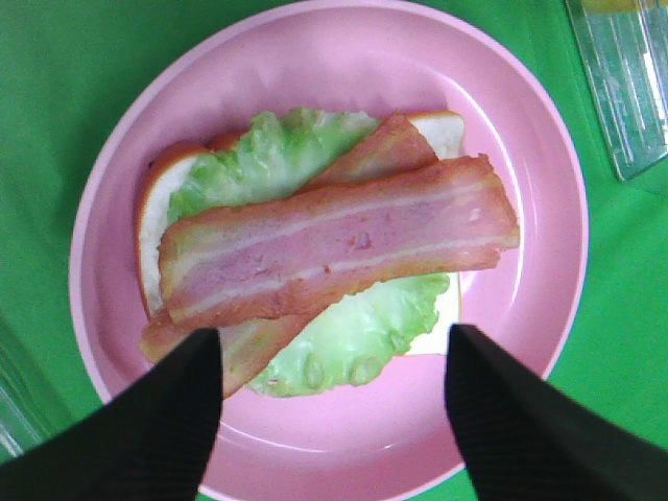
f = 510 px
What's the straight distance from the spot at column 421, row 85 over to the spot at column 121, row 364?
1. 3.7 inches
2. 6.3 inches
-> 2.
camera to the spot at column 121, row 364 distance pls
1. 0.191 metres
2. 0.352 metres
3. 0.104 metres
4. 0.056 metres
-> 1.
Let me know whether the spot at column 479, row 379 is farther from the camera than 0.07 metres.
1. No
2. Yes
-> 2.
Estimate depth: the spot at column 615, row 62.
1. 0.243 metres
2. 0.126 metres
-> 1.
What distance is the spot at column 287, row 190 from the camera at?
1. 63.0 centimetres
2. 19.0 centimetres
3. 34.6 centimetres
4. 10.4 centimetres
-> 2.
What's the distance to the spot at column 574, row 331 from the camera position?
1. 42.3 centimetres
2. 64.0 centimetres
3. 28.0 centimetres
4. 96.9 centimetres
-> 3.
